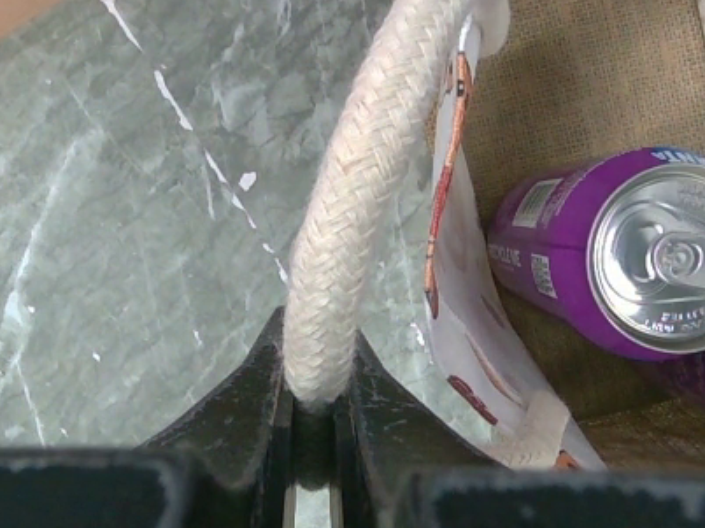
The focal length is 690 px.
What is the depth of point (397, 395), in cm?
11.1
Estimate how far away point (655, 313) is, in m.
0.192
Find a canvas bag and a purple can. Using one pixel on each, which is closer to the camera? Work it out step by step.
Canvas bag: at (600, 72), depth ≈ 29.9 cm
Purple can: at (648, 248), depth ≈ 19.2 cm
Depths: 19.2 < 29.9
Closer: purple can
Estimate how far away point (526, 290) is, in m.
0.245
